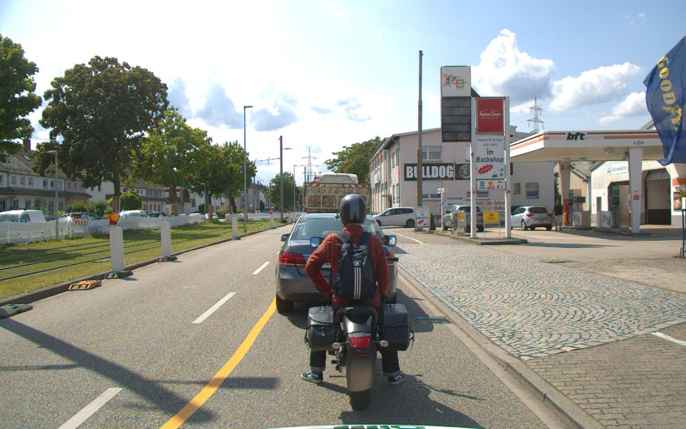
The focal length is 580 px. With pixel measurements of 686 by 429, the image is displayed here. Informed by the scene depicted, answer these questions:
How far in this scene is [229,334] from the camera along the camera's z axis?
23.8 ft

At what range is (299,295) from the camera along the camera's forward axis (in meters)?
7.91

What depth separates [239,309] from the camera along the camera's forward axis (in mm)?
9134

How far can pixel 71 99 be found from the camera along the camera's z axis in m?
40.5

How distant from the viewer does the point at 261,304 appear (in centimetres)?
957

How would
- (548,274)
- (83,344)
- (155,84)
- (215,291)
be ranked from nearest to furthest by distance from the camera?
1. (83,344)
2. (215,291)
3. (548,274)
4. (155,84)

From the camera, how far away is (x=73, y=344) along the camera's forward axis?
268 inches

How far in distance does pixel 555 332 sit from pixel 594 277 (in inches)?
206

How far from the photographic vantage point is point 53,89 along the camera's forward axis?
4102cm

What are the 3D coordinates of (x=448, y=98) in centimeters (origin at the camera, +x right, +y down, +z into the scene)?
(443, -477, 2563)

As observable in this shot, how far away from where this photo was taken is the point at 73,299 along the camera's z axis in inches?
424

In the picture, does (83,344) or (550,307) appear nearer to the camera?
(83,344)

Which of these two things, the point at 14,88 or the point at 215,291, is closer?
the point at 215,291

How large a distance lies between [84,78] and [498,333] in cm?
3869

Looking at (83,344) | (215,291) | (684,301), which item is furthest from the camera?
(215,291)

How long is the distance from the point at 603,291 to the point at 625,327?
2.93m

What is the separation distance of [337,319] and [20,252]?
920 inches

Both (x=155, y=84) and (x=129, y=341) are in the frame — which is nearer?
(x=129, y=341)

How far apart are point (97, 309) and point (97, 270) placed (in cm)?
578

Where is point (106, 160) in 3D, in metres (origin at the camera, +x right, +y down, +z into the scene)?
(-16.37, -3.23, 38.95)

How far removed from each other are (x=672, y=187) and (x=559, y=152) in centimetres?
1163

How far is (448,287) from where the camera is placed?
37.1ft

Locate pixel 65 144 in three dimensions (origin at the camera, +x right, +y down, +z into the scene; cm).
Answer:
(-1978, -441, 4034)
